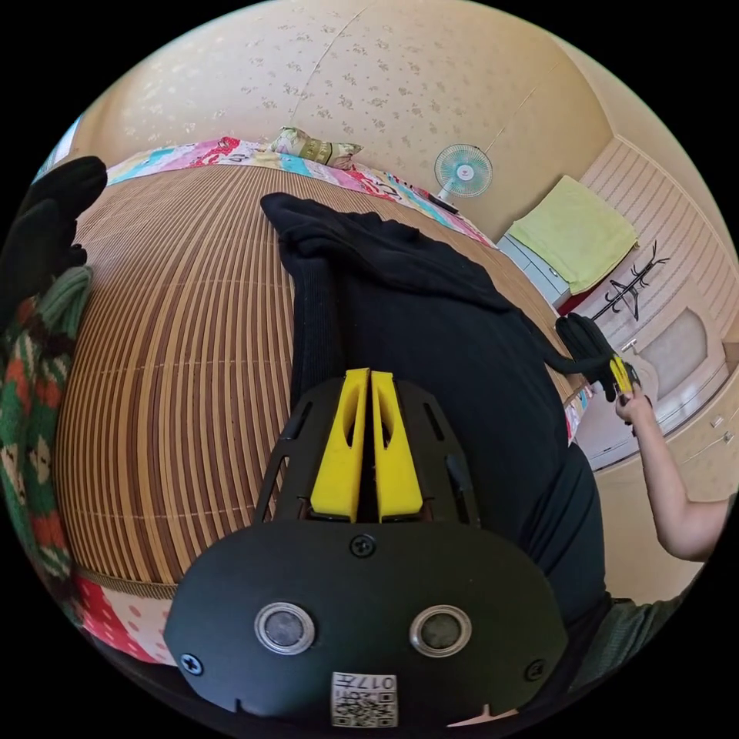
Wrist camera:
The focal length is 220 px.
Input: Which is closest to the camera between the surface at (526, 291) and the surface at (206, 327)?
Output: surface at (206, 327)
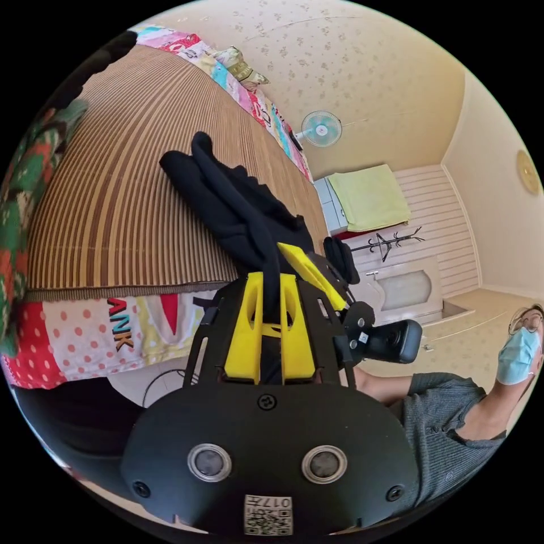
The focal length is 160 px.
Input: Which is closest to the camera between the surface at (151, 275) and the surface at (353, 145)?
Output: surface at (151, 275)
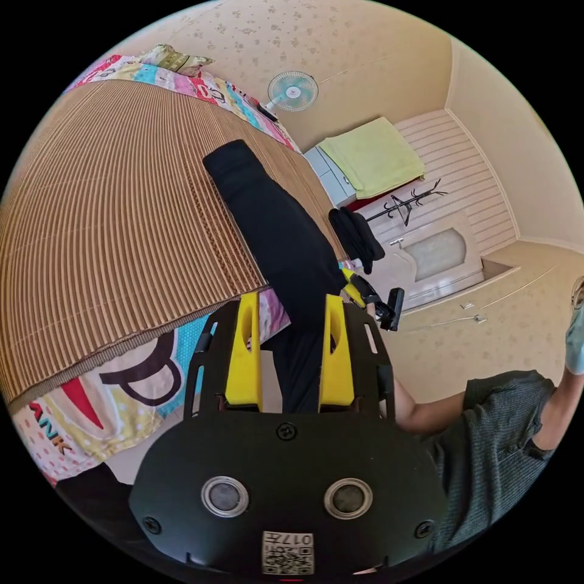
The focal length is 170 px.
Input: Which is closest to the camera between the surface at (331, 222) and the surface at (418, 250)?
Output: surface at (331, 222)
